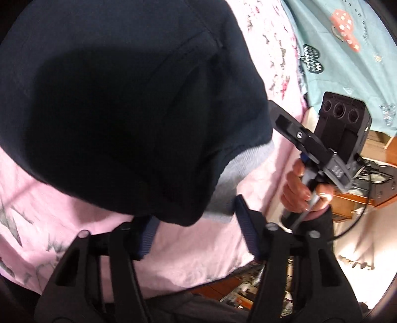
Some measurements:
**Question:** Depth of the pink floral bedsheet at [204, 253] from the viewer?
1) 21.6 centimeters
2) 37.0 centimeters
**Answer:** 1) 21.6 centimeters

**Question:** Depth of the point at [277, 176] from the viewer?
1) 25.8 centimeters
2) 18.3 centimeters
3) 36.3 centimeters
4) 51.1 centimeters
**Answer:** 4) 51.1 centimeters

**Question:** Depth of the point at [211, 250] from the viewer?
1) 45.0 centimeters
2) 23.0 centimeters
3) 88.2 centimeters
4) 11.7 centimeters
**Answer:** 2) 23.0 centimeters

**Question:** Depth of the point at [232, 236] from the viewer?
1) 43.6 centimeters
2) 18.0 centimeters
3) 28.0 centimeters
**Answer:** 3) 28.0 centimeters

